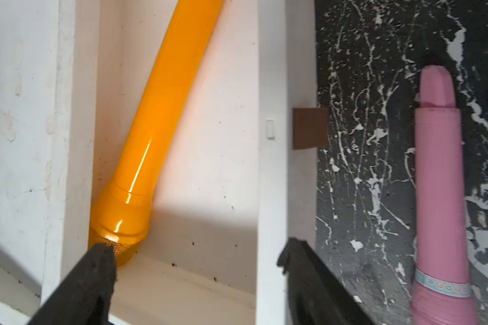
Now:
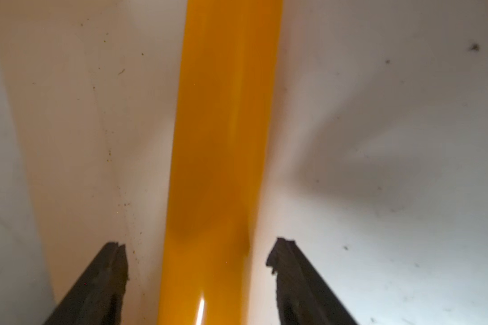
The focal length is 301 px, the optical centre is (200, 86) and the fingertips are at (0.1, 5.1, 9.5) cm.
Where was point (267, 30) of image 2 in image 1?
[207, 16]
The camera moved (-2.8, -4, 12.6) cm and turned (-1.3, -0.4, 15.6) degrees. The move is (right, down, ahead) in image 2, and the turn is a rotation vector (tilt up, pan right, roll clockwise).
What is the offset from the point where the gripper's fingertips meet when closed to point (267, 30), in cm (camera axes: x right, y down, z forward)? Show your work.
Match in image 1: (207, 16)
Lens distortion: small
Without the rotation = (207, 16) rotated by (1.3, 0.4, -15.6) degrees = (189, 9)
Shift in x = 189 − 267 = -78 px
Pixels from centre = 189 − 200 = -11 px
Depth = (focal length × move right − pixels from centre × move ahead) ÷ shift = (301 × (-2.8) − (-11) × 12.6) ÷ (-78) = (-842.8 − (-138.6)) ÷ (-78) = -704.2 ÷ (-78) = 9.0 cm
Right of the camera = (x − centre x) × depth ÷ focal length = (267 − 200) × 9.0 ÷ 301 = 2.0 cm
Down from the camera = (y − centre y) × depth ÷ focal length = (30 − 86) × 9.0 ÷ 301 = -1.7 cm
Offset = (right, down, depth) − fingertips = (2.0, -1.7, 9.0) − (0.1, 5.1, 9.5) = (1.9, -6.8, -0.5) cm
If I closed now, would that point be between the fingertips? no
